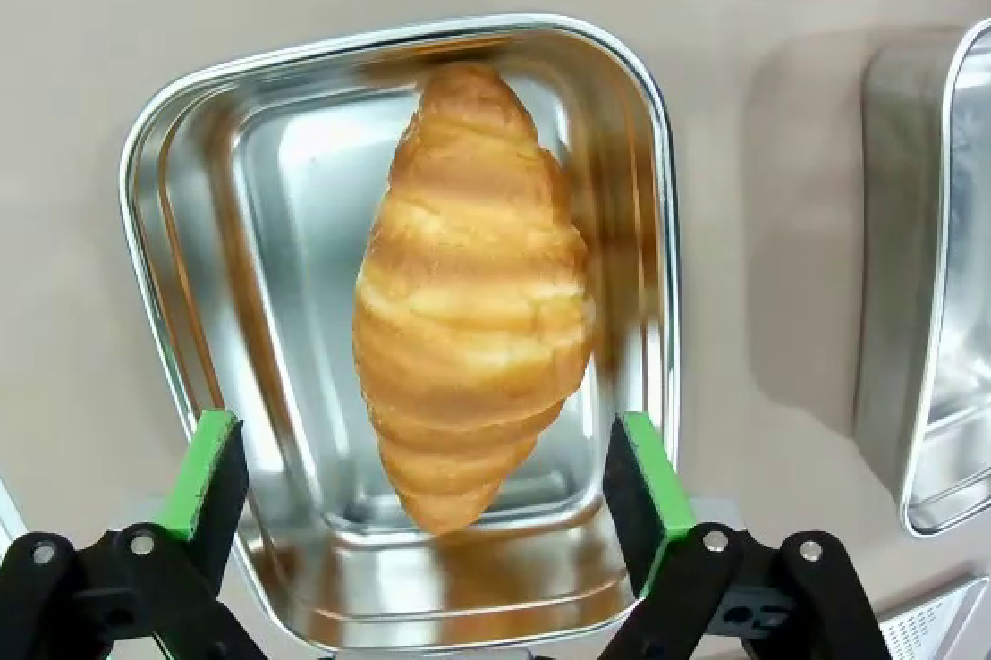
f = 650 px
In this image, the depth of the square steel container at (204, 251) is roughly 17.2 cm.
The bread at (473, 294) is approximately 6.5 cm in width.
